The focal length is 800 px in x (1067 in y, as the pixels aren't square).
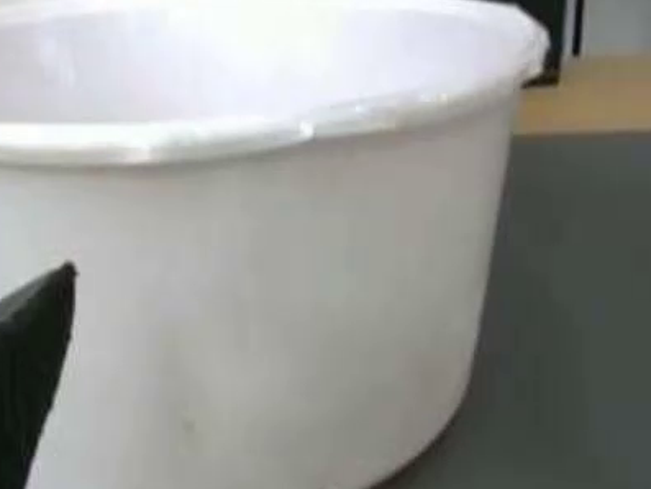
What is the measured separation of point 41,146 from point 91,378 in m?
0.052

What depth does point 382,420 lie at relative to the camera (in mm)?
230

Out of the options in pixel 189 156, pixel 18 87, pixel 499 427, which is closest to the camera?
pixel 189 156

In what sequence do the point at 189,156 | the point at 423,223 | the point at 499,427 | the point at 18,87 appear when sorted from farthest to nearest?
the point at 18,87, the point at 499,427, the point at 423,223, the point at 189,156

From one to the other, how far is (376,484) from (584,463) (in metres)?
0.065

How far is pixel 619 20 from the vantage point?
10.030 ft

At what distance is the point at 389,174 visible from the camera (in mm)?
201

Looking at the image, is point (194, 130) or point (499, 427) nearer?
point (194, 130)

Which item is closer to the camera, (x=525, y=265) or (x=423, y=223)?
(x=423, y=223)

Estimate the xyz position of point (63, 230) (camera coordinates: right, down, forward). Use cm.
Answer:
(-6.2, -0.2, 18.7)

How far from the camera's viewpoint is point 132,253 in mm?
189

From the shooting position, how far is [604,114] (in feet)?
1.963

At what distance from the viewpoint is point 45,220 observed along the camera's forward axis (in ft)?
0.613

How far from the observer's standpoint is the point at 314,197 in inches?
7.57

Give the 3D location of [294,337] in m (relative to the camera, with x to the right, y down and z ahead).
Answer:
(-0.008, 0.018, 0.206)

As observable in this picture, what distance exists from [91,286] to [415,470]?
11.1 cm

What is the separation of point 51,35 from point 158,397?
0.195 meters

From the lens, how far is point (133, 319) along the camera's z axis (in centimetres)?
19.7

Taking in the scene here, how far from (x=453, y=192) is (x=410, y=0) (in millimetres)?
137

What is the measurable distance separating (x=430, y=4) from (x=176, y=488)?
187 mm

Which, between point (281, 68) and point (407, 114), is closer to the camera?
point (407, 114)

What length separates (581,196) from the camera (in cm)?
45.1

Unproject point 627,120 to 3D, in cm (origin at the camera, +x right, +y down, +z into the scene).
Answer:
(21.9, -6.7, 58.7)
